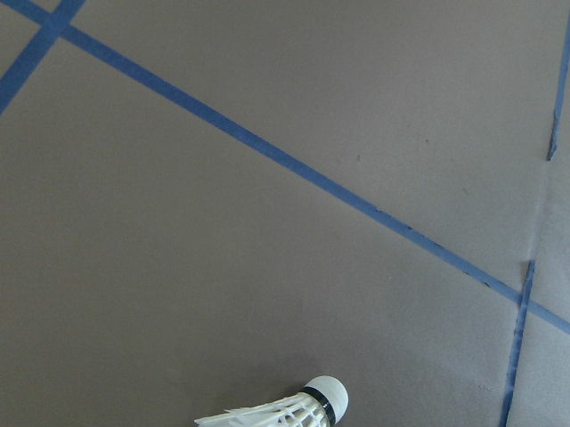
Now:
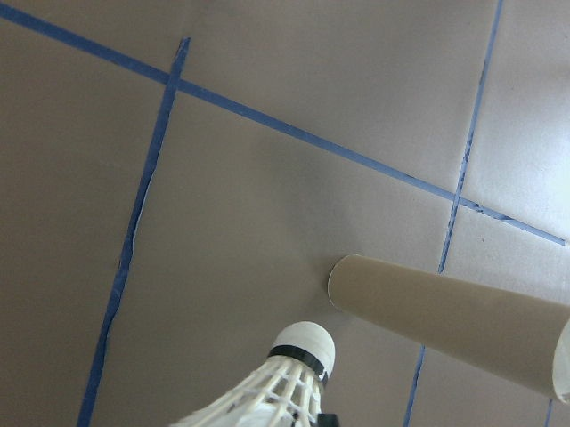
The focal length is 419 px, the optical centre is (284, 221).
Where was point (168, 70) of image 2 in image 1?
[521, 291]
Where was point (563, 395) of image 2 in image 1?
out of view
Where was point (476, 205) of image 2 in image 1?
out of view
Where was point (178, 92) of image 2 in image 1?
[528, 312]
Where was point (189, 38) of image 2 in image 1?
[534, 261]
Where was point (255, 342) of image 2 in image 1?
out of view
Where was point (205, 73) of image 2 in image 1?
[545, 293]
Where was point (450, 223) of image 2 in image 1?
out of view
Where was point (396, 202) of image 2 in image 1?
out of view
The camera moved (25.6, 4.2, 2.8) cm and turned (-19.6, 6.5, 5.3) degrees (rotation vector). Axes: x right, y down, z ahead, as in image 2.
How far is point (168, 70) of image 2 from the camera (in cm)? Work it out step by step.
In image 1: (521, 291)
Lens distortion: small
With the camera's turn undone = (521, 291) rotated by (19.6, -6.5, -5.3) degrees = (462, 127)
Parallax in x = 462 − 168 = 294 px
Pixels from centre = 462 − 284 = 178 px
Depth = (focal length × move right − pixels from centre × move ahead) ÷ parallax = (419 × 25.6 − 178 × 2.8) ÷ 294 = (10726.4 − 498.4) ÷ 294 = 10228 ÷ 294 = 34.8 cm
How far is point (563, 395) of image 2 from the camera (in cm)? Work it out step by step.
In image 1: out of view, so can't triangulate
Depth by eye ≈ 26.2 cm
